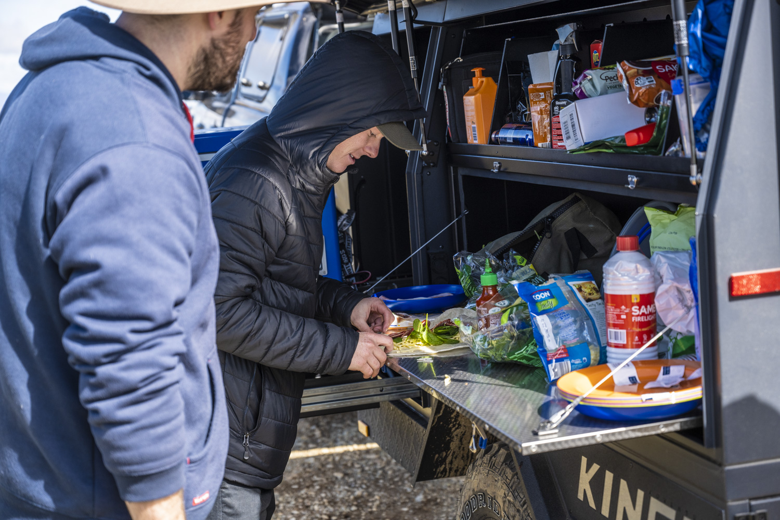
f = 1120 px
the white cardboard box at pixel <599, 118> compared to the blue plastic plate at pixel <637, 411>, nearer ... the blue plastic plate
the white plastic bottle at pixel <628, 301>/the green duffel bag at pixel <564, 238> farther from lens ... the green duffel bag
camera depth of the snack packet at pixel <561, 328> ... 8 feet
